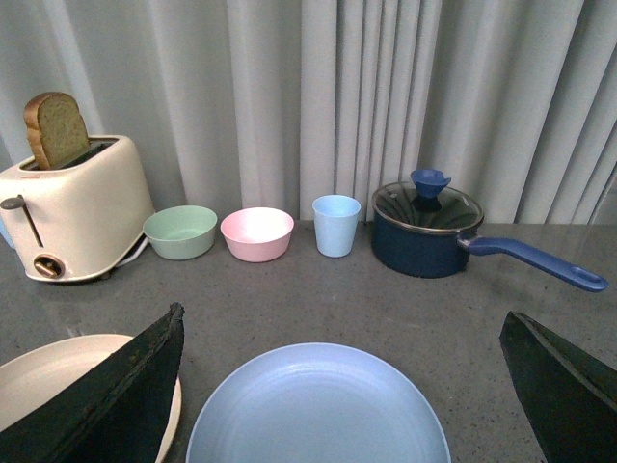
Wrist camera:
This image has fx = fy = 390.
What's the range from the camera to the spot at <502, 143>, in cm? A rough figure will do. 66
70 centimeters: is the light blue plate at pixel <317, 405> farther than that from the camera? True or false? false
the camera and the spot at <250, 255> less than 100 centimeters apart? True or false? true
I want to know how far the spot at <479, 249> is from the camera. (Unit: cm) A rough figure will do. 52
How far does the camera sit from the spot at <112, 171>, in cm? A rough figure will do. 56
